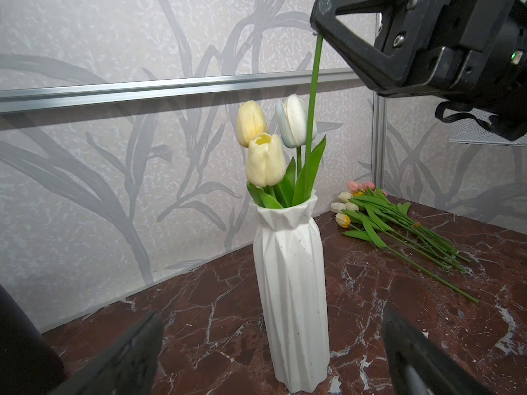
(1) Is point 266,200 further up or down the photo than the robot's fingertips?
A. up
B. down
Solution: A
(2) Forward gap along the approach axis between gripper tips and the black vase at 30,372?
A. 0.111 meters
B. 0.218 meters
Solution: A
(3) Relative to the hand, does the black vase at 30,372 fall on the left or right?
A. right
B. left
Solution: B
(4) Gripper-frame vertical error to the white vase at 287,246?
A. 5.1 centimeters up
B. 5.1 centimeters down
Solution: B
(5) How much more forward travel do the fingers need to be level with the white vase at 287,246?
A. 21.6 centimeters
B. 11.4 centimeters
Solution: B
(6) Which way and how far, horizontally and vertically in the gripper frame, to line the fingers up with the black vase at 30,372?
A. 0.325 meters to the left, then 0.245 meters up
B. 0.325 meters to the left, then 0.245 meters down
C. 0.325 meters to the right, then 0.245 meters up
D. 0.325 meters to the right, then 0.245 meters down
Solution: B
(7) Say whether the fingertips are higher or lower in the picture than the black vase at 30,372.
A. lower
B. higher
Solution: B
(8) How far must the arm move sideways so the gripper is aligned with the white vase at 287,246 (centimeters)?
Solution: 1.7 centimeters to the right
